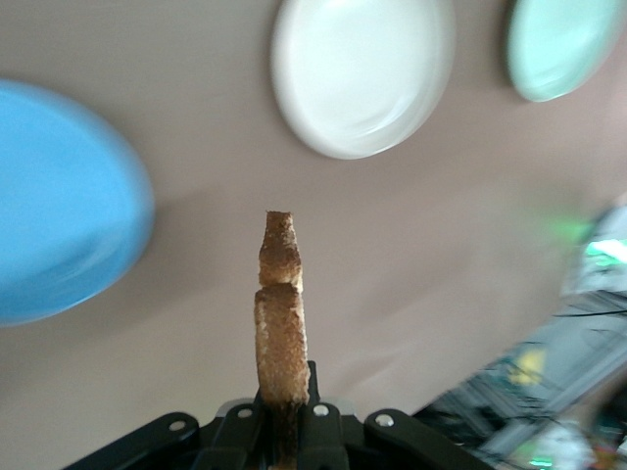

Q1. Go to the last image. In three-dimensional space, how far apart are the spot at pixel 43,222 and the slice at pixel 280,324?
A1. 297 millimeters

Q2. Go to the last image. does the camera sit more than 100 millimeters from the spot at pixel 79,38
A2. Yep

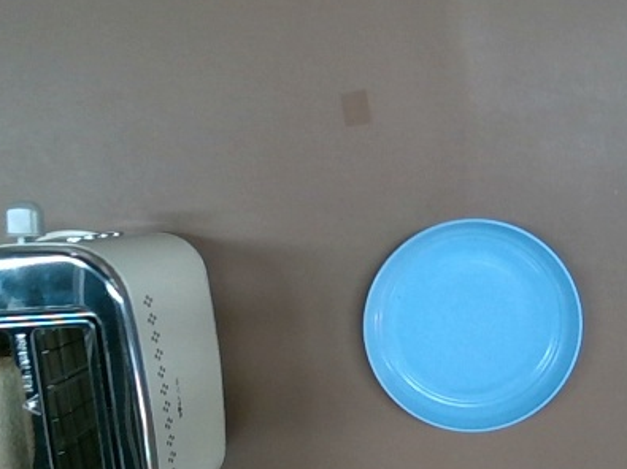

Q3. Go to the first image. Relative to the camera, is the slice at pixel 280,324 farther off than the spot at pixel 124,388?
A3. Nope

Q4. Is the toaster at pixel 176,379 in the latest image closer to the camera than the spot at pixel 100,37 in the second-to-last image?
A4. Nope

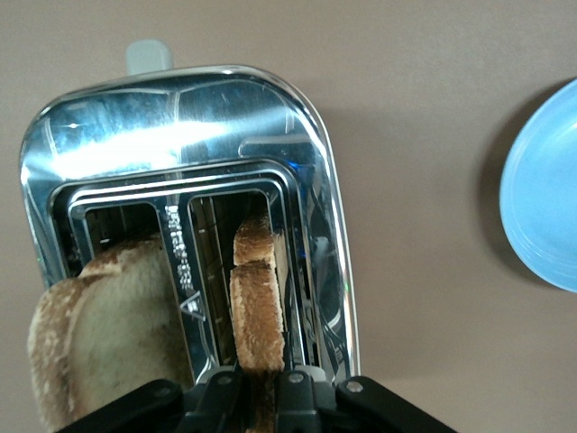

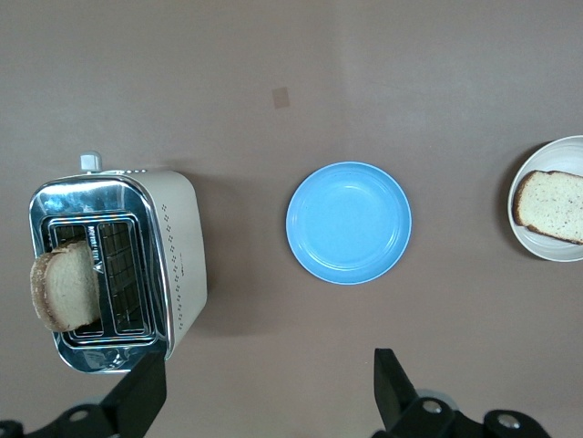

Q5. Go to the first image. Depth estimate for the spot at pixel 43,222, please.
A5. 325 millimeters

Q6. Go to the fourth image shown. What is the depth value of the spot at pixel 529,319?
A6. 608 millimeters

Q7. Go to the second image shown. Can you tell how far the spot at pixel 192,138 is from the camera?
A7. 595 millimeters

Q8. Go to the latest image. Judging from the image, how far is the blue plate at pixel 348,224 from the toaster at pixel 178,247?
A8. 268 millimeters

